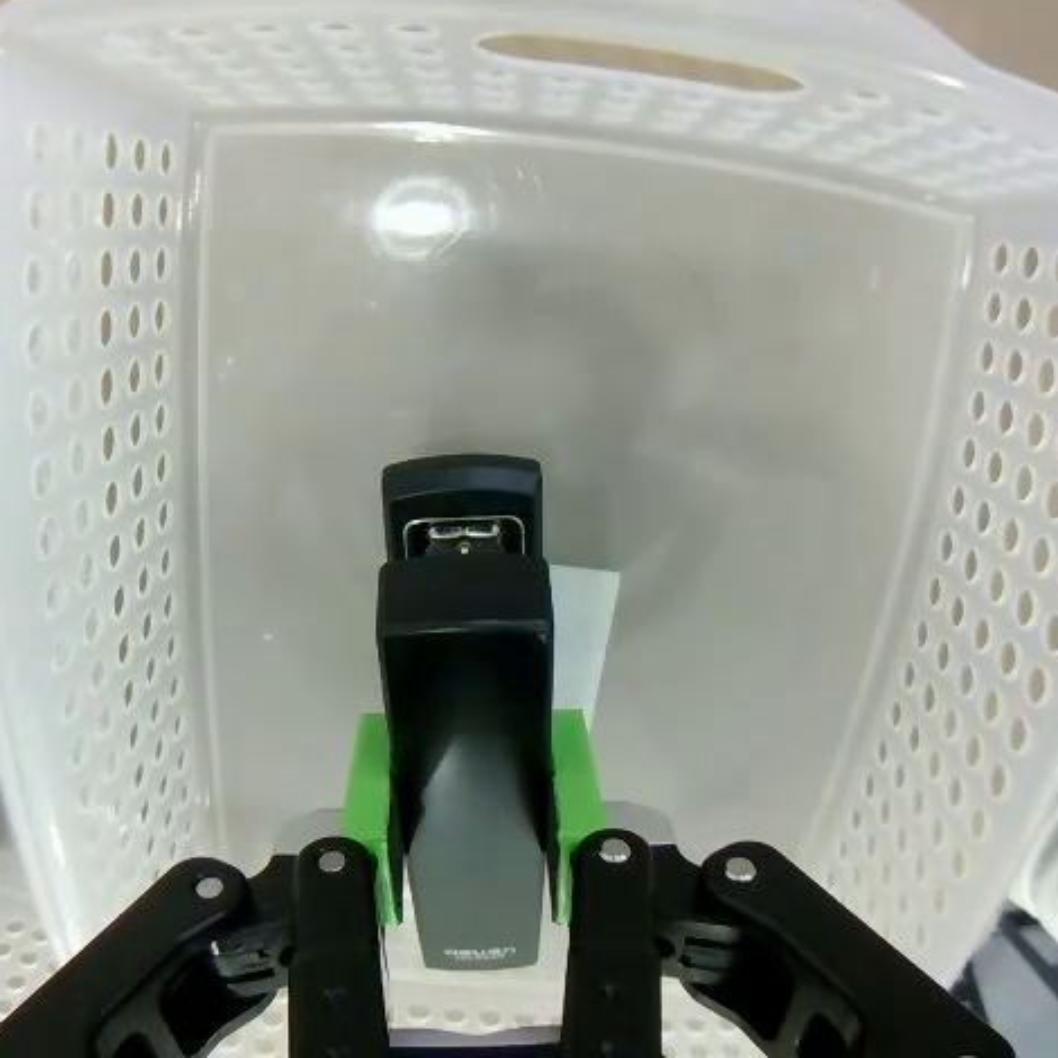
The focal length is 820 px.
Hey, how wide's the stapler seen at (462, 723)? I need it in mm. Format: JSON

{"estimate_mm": 25}

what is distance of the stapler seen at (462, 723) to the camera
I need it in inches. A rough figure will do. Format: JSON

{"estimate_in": 5}

